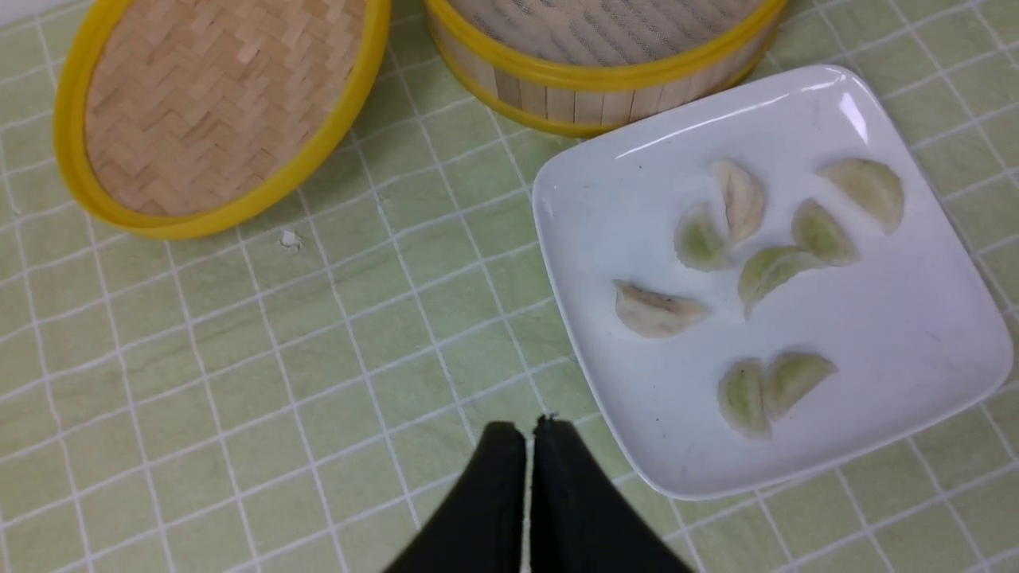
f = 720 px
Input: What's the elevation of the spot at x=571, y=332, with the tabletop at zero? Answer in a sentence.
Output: The spot at x=571, y=332 is 2 cm above the tabletop.
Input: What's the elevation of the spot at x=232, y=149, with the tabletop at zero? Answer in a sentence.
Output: Relative to the tabletop, the height of the spot at x=232, y=149 is 3 cm.
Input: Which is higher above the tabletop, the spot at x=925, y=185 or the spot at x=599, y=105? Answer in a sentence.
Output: Of the spot at x=925, y=185 and the spot at x=599, y=105, the spot at x=599, y=105 is higher.
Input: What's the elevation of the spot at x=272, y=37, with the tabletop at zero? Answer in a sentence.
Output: The spot at x=272, y=37 is 3 cm above the tabletop.
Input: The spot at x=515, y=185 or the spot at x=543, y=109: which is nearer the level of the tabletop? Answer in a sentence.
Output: The one that's lower is the spot at x=515, y=185.
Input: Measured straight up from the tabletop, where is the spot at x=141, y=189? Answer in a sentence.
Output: Measured up from the tabletop, the spot at x=141, y=189 is at 2 cm.
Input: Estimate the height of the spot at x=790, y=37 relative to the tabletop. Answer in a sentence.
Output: Measured up from the tabletop, the spot at x=790, y=37 is at 0 cm.
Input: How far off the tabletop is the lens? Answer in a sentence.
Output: The camera is 44 cm above the tabletop.
